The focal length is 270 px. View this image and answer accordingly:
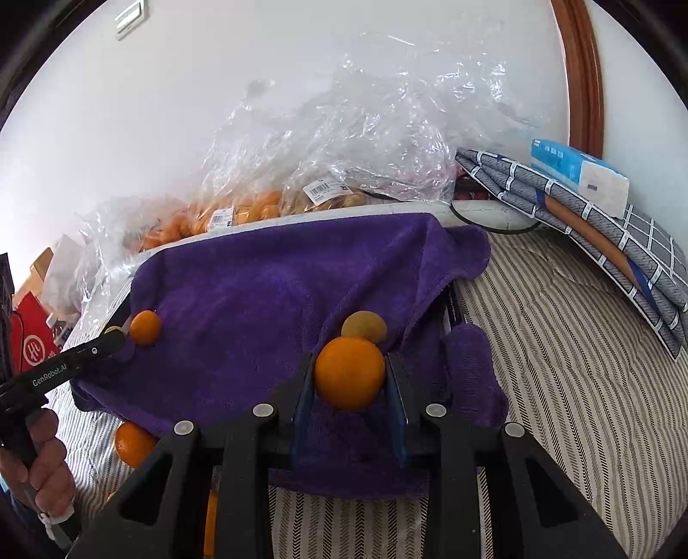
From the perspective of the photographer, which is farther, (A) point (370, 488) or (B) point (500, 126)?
(B) point (500, 126)

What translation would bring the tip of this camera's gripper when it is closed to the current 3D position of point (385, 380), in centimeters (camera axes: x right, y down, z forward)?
(1.4, 0.0, -2.5)

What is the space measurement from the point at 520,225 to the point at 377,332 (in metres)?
0.200

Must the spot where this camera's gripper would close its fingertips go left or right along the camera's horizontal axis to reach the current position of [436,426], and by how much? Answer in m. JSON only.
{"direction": "right", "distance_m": 0.025}

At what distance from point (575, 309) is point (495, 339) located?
0.281ft

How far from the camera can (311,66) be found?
0.917 feet

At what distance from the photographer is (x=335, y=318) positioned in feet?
0.596

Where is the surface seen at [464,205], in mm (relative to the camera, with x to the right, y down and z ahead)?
(119, -90, 244)

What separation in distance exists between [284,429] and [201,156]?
459 mm

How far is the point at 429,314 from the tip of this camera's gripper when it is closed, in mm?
63

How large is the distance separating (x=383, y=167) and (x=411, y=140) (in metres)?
0.043

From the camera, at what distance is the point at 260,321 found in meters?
0.201

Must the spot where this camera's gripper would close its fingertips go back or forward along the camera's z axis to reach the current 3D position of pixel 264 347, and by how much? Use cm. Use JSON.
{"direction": "forward", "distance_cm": 5.2}

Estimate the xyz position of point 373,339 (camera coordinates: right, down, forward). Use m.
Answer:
(0.015, 0.027, 0.153)

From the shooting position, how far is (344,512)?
9.8 cm

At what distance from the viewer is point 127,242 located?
12.02 inches

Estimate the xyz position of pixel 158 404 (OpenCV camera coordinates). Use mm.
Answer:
(-149, 87, 154)

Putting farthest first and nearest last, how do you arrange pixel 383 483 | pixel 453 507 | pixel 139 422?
1. pixel 139 422
2. pixel 383 483
3. pixel 453 507

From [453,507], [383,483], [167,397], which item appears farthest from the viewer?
[167,397]

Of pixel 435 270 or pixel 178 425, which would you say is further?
pixel 435 270

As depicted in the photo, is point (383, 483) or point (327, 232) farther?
point (327, 232)

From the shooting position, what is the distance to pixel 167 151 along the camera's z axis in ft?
1.138

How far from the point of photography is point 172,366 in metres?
0.181

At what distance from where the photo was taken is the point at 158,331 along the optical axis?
0.206 m

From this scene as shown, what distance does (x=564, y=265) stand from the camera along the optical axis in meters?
0.194

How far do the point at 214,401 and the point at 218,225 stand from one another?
0.880ft

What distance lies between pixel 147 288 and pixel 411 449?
0.319 meters
